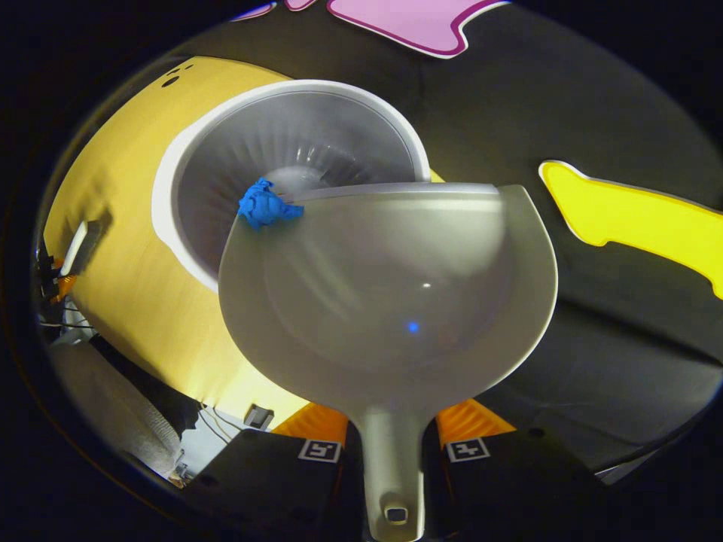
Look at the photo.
How much extra depth does the point at x=553, y=404 have over the point at x=330, y=347 (centimeters)? 19 cm.
How much extra depth does the point at x=191, y=301 have over the grey dustpan located at x=390, y=294 (centimeters)? 20 cm.
If you measured straight from the point at x=553, y=404 to the grey dustpan located at x=390, y=294 with a ruler, what would you get (centimeters)? 57 cm.
For the log: distance between the point at x=385, y=234 and the point at x=330, y=347 (centimeters)? 9 cm.
What depth would a depth sensor at the camera report for the point at x=395, y=282 (centimeters)? 16 cm.
